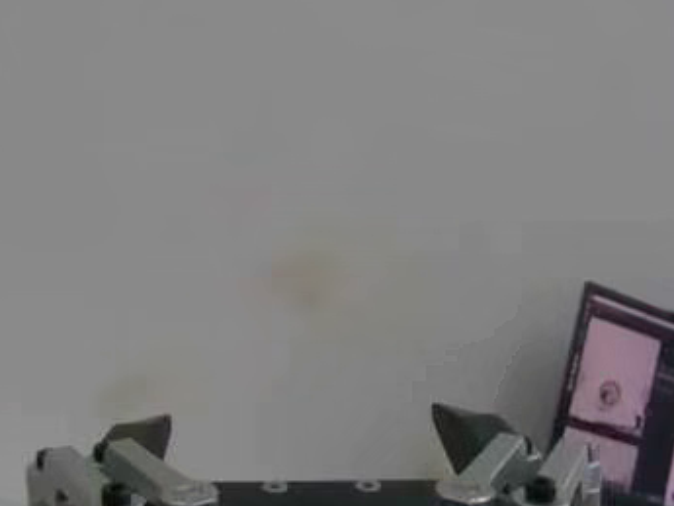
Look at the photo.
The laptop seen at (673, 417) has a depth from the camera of thirty-three inches.
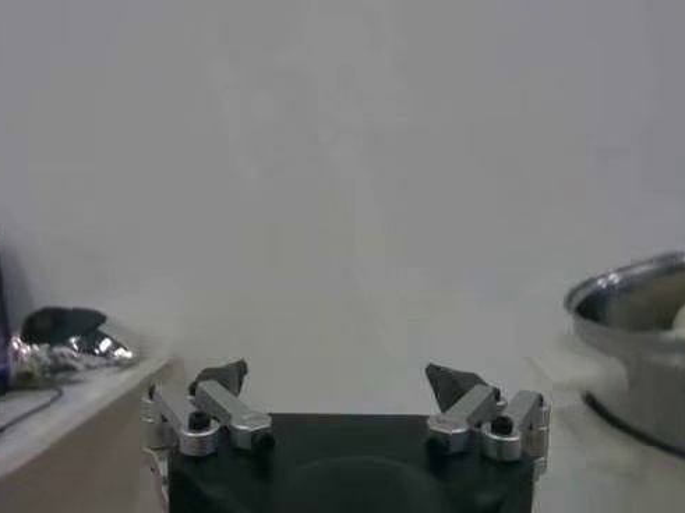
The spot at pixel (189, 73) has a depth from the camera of twenty-six inches.
